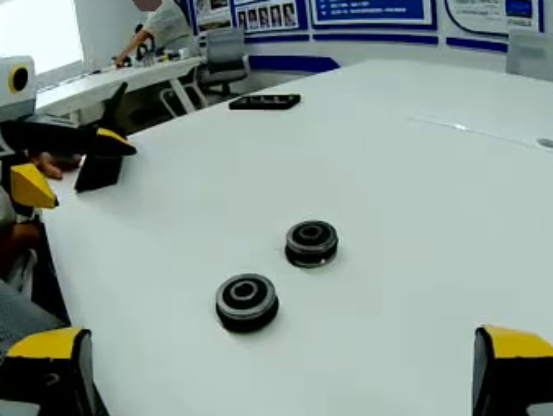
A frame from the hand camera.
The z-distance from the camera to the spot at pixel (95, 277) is twenty-nine centimetres.
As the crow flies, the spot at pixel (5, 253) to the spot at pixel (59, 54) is three hundred ninety-three centimetres.
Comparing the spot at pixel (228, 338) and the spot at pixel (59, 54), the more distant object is the spot at pixel (59, 54).
